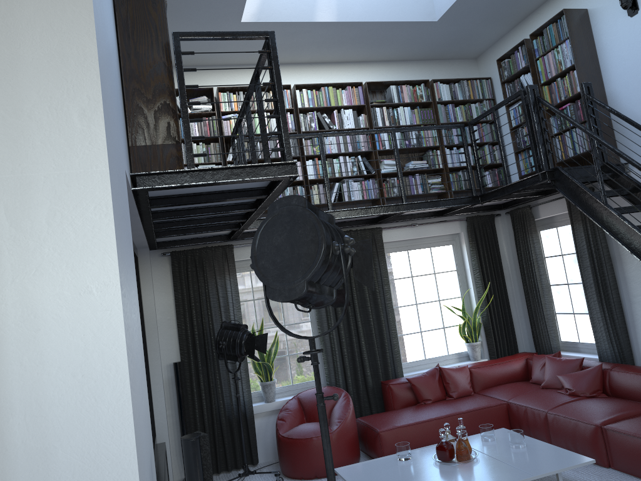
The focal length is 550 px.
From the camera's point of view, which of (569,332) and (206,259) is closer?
(206,259)

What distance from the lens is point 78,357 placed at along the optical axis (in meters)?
1.52

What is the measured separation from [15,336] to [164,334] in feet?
15.2

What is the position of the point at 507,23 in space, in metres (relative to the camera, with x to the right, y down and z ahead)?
(2.22, -2.31, 6.58)

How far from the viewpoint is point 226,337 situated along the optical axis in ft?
17.5

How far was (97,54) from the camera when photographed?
65.6 inches

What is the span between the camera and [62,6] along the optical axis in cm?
166

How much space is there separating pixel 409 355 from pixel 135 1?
5082 mm

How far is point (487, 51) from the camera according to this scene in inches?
287

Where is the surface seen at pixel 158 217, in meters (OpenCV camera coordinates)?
(-1.23, -0.01, 4.18)

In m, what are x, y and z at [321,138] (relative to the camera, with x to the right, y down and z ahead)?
(0.01, -0.83, 5.78)

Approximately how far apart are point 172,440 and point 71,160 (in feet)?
16.3

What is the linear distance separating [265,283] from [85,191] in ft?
2.16

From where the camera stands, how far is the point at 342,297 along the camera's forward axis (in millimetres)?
2169

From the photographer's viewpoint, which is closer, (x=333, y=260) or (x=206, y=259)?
(x=333, y=260)

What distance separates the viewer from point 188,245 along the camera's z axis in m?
6.08

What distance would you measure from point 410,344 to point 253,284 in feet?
6.84

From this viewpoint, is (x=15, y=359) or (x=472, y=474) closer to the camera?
(x=15, y=359)

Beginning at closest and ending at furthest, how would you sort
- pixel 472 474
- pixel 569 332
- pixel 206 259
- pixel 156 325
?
pixel 472 474, pixel 156 325, pixel 206 259, pixel 569 332

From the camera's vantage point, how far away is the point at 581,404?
5.01 metres

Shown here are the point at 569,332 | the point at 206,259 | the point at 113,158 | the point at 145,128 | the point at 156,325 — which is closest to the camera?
the point at 113,158

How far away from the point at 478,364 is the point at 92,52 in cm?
589

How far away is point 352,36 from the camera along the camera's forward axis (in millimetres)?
6332
